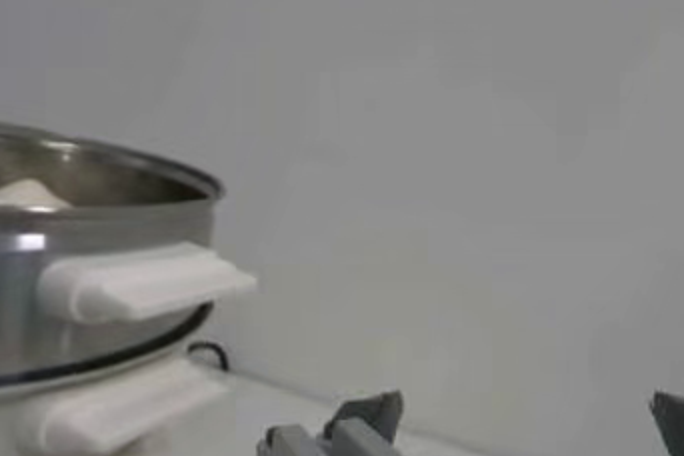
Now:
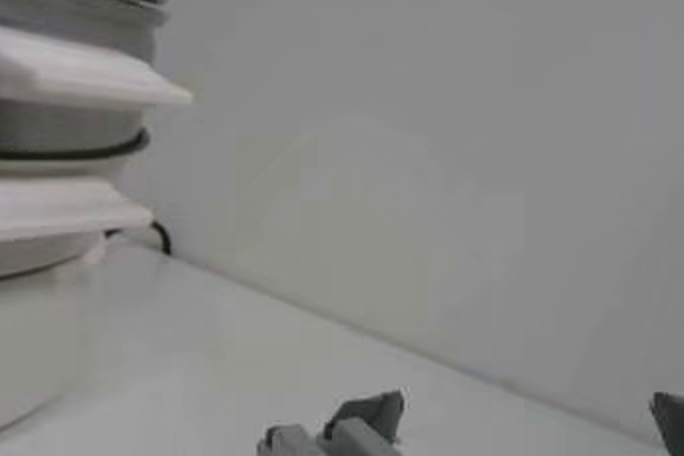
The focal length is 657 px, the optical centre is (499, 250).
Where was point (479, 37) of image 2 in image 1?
[503, 144]
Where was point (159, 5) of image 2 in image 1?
[217, 188]
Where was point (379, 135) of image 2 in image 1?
[416, 243]
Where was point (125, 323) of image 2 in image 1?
[196, 455]
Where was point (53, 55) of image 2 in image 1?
[139, 276]
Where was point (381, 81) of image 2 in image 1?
[413, 192]
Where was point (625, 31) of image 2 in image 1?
[642, 128]
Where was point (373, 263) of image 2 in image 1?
[421, 364]
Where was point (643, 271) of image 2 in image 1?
[683, 353]
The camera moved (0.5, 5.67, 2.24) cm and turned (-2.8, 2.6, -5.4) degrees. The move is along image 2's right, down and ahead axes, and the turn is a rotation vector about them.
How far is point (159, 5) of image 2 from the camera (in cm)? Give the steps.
In image 1: (217, 188)
Lens distortion: small
Without the rotation = (217, 188) rotated by (2.8, -2.6, 5.4) degrees = (188, 125)
Shift in y = 125 - 5 = 120 px
Pixels from centre = 125 - 250 = -125 px
Depth = (focal length * move down - pixels from centre * move ahead) / shift = (657 * 5.67 - (-125) * 2.24) / 120 = (3725.19 - (-280)) / 120 = 4005.19 / 120 = 33.4 cm
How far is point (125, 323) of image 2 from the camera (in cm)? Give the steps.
In image 1: (196, 455)
Lens distortion: small
Without the rotation = (196, 455) rotated by (2.8, -2.6, 5.4) degrees = (147, 394)
Shift in y = 394 - 323 = 71 px
Pixels from centre = 394 - 250 = 144 px
Depth = (focal length * move down - pixels from centre * move ahead) / shift = (657 * 5.67 - 144 * 2.24) / 71 = (3725.19 - 322.56) / 71 = 3402.63 / 71 = 47.9 cm
